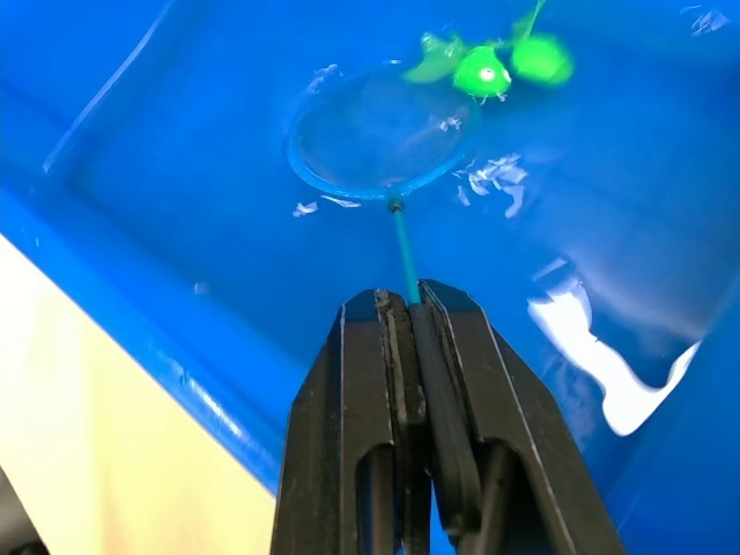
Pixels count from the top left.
1. Which of the green toy fish at x=487, y=69 and the surface at x=449, y=365 is at the front, depth-wise? Answer in a sentence.
The surface at x=449, y=365 is the nearer one.
2. what depth is the surface at x=421, y=295 at
Tell me briefly.
Around 3.5 in.
3. Say the depth of the surface at x=371, y=80. Tell me briefly.
Somewhere near 7.0 in.
4. So how far is the green toy fish at x=487, y=69 from the surface at x=501, y=393? Answer in a sentence.
I get 5.3 in.
5. The surface at x=417, y=327: more than 5.8 in from the lens or not? Answer yes or no.
no
6. is the surface at x=528, y=207 closer than 4.3 in to the camera
Answer yes or no.
no
